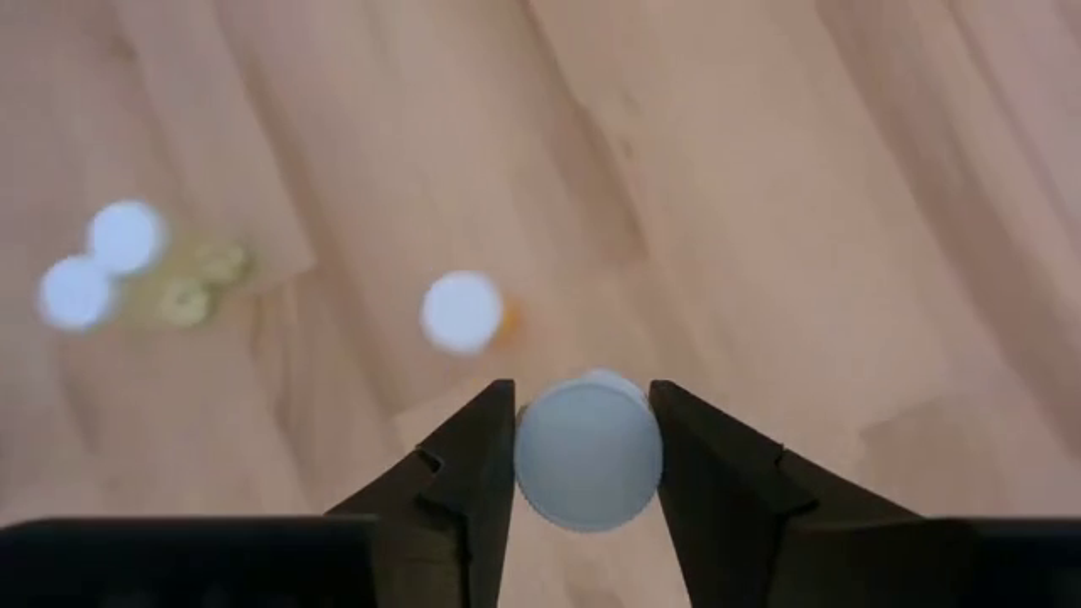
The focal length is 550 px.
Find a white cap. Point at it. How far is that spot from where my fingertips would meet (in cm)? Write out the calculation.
Where the fingertips would meet: pixel (589, 399), depth ≈ 10.9 cm
White cap: pixel (129, 230), depth ≈ 19.7 cm
Forward = object depth - fingertip depth = 19.7 - 10.9 = 8.8 cm
Right of the fingertips ≈ -15.9 cm
Down from the fingertips ≈ -4.6 cm
Straight-line distance = sqrt(forward^2 + right^2 + down^2) = sqrt(8.8^2 + (-15.9)^2 + (-4.6)^2) = 18.7 cm
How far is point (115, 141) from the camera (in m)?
0.272
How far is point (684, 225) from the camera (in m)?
0.242
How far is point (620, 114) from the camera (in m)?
0.248
